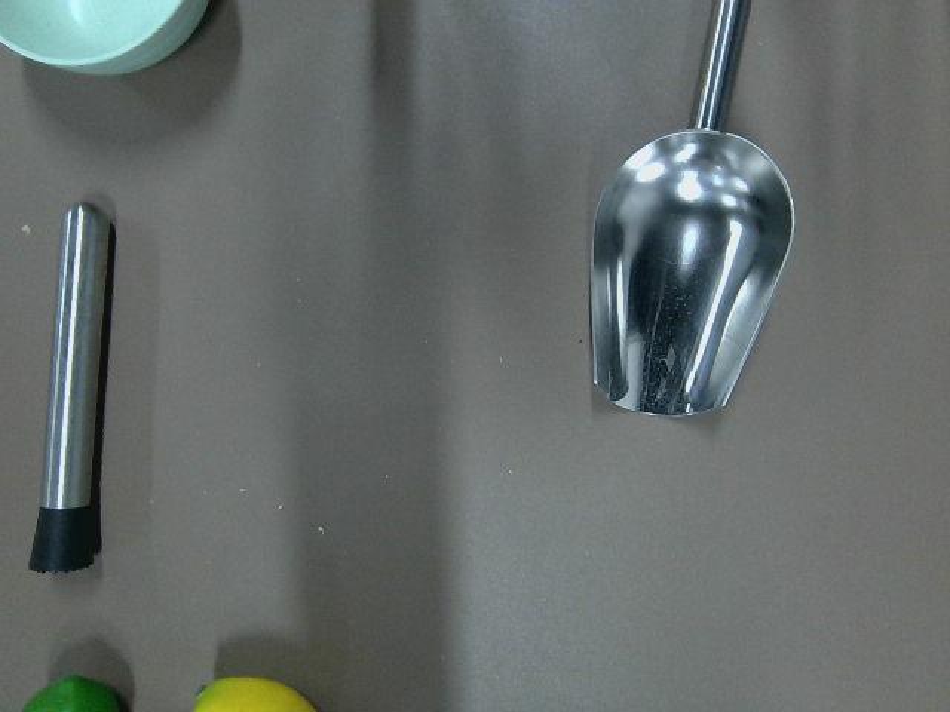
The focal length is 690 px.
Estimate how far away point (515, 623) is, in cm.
38.2
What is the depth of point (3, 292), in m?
0.407
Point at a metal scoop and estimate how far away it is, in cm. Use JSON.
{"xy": [693, 214], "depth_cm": 34.5}
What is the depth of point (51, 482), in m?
0.381
